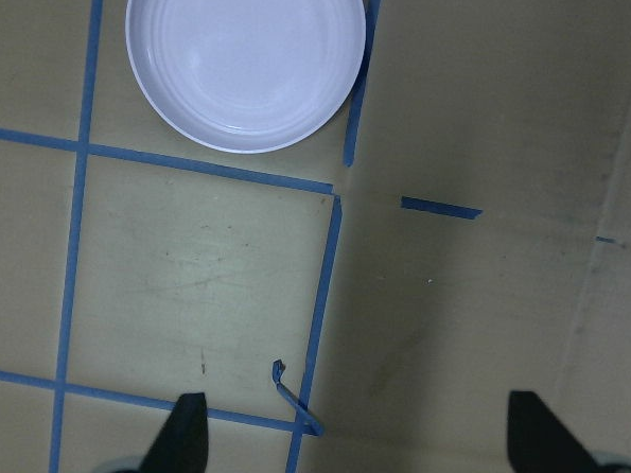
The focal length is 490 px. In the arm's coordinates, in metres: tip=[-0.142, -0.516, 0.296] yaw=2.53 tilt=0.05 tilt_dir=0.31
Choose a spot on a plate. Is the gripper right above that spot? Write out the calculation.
Plate: at (247, 51)
Spot straight below the gripper: (344, 235)
Gap right in the picture: about -0.084 m
Gap up in the picture: about 0.166 m
Picture right, in the arm's axes = (cos(yaw), sin(yaw)) = (cos(2.53), sin(2.53)) = (-0.819, 0.574)
Picture up, in the arm's axes = (-sin(yaw), cos(yaw)) = (-0.574, -0.819)
Move = gap right * picture right + gap up * picture up = -0.084 * (-0.819, 0.574) + 0.166 * (-0.574, -0.819) = (-0.026, -0.184) m
Target = tip + move = (-0.142, -0.516) + (-0.026, -0.184) = (-0.168, -0.700) m
Length of the move = sqrt((-0.026)^2 + (-0.184)^2) = 0.186 m
Lined up (within 0.02 m)? 0.186 >= 0.02, so no
